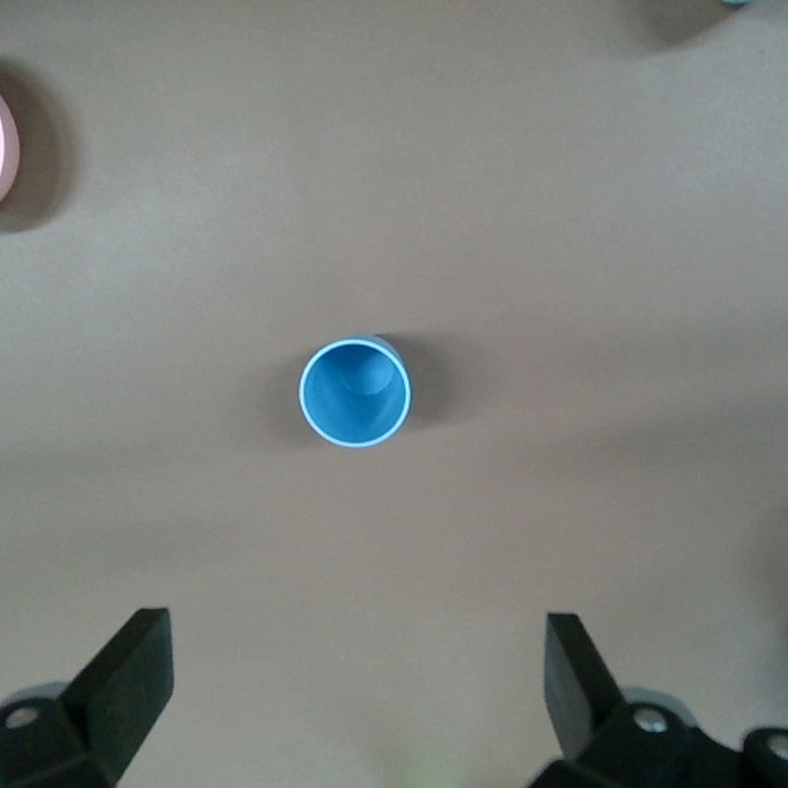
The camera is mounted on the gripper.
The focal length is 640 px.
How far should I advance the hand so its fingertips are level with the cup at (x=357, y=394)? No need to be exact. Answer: 400 millimetres
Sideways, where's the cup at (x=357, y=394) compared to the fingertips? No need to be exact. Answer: Left 29 millimetres
